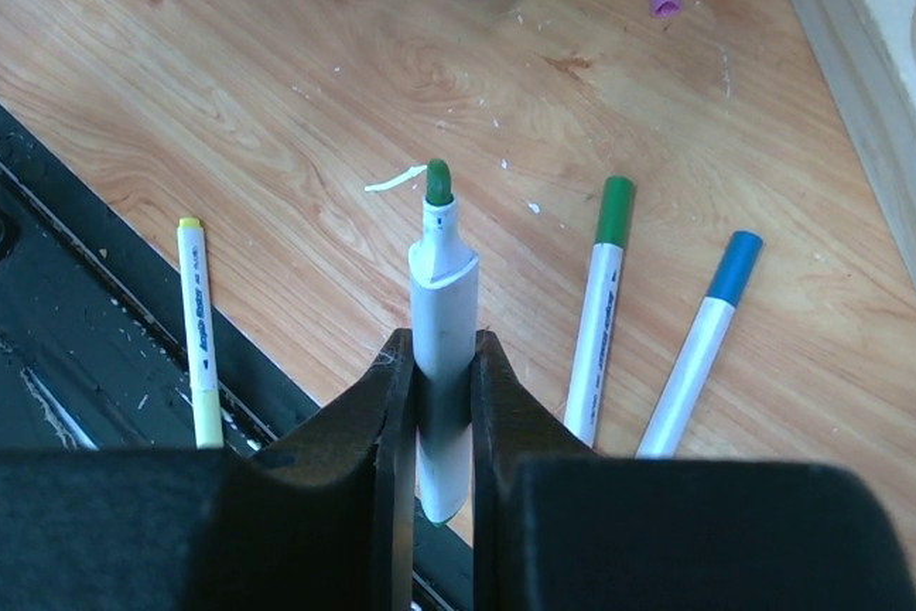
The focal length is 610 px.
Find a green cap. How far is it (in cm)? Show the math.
Location: (618, 185)
Edge pixels: (611, 241), (621, 177)
Span in pixels = sqrt((621 - 611)^2 + (241 - 177)^2) = 65 px
Actual span: about 2.9 cm
Depth = focal length * actual span / span in pixels = 610 * 2.9 / 65 = 27.2 cm
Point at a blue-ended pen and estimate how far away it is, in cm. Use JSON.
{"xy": [710, 327], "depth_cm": 24.3}
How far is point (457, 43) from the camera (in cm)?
30.6
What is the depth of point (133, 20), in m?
0.368
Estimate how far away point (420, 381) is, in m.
0.120
